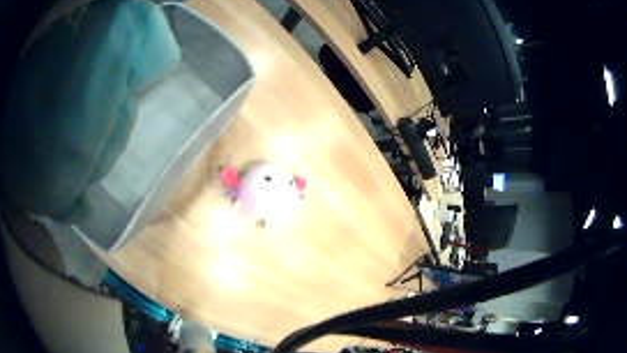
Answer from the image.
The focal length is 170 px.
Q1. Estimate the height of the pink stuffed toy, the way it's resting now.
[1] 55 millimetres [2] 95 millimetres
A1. [2]

